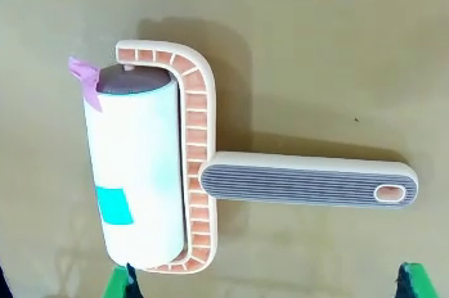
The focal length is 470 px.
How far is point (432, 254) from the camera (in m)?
0.283
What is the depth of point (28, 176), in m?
0.275
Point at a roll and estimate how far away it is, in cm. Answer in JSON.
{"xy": [134, 143], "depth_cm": 20.8}
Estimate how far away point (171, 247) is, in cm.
24.0
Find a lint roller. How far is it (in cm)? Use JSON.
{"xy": [160, 85], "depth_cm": 20.6}
